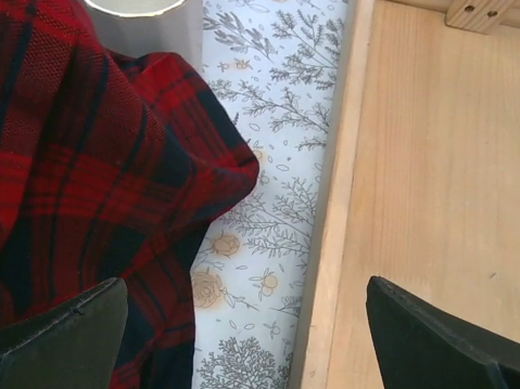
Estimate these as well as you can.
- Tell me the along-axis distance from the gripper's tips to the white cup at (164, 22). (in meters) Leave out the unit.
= 0.194
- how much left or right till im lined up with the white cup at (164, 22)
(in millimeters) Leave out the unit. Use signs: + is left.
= 54
